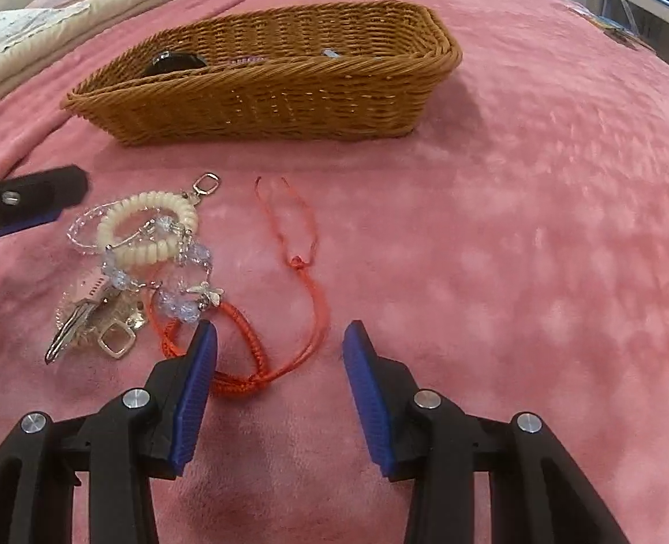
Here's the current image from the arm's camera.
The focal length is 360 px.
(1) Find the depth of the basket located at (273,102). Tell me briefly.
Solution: From where the picture was taken, the basket located at (273,102) is about 189 mm away.
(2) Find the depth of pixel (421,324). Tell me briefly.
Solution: From where the picture was taken, pixel (421,324) is about 131 mm away.
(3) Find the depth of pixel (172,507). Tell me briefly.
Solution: From where the picture was taken, pixel (172,507) is about 90 mm away.
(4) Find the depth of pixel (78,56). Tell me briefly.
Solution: From where the picture was taken, pixel (78,56) is about 434 mm away.
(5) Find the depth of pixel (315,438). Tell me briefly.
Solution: From where the picture was taken, pixel (315,438) is about 107 mm away.
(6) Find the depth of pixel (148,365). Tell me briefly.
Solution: From where the picture was taken, pixel (148,365) is about 125 mm away.
